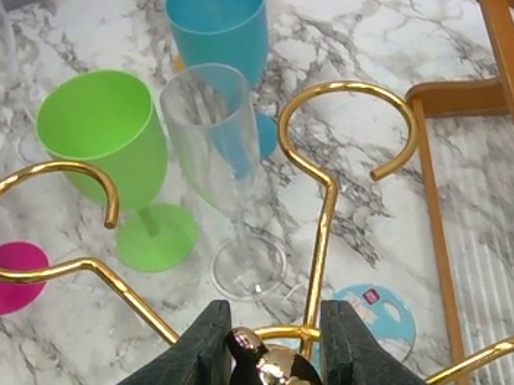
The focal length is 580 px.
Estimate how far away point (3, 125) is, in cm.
62.3
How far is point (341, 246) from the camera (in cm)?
52.6
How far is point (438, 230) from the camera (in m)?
0.504
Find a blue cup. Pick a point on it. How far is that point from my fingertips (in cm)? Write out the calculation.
Where the fingertips would meet: at (279, 310), depth ≈ 14.9 cm
Blue cup: at (217, 9), depth ≈ 50.1 cm
Ahead = object depth − fingertip depth = 50.1 − 14.9 = 35.2 cm
Right of the fingertips ≈ -7.0 cm
Down from the fingertips ≈ -21.9 cm
Distance = √(ahead² + right² + down²) = √(35.2² + (-7.0)² + (-21.9)²) = 42.0 cm
